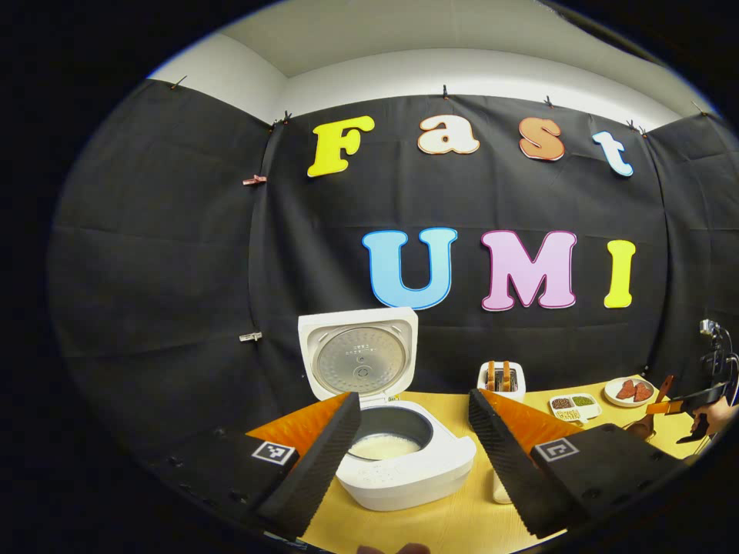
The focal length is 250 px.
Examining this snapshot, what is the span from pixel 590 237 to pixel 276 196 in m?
1.234

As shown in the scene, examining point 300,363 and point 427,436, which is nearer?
point 427,436

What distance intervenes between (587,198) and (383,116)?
0.878 meters

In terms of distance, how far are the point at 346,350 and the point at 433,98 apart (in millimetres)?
1106

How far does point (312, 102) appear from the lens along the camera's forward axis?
0.931 meters

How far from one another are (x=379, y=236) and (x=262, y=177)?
64.6 cm

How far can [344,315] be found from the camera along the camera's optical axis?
44.4cm

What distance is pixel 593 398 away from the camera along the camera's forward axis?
1.407 ft

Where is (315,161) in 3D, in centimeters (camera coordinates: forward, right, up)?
(91.0, -24.3, 54.1)

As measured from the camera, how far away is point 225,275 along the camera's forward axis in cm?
85.3

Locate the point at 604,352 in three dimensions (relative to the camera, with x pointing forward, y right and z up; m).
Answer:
(0.534, 0.818, -0.313)

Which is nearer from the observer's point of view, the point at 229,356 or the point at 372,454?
the point at 372,454

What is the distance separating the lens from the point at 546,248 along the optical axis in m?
0.655

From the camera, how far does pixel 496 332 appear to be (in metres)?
0.722

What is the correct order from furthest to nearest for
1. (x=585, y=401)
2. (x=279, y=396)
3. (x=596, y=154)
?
(x=279, y=396) > (x=596, y=154) > (x=585, y=401)

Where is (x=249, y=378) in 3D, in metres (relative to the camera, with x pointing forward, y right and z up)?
(0.886, -0.529, -0.476)

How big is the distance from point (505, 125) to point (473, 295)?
2.527ft

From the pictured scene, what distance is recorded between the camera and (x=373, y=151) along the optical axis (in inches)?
33.02

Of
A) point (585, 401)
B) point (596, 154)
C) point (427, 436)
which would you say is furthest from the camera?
point (596, 154)

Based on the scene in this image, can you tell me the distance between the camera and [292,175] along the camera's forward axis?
94.4 cm

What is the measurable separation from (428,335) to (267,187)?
967 millimetres

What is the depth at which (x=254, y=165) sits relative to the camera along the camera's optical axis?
94.4 centimetres
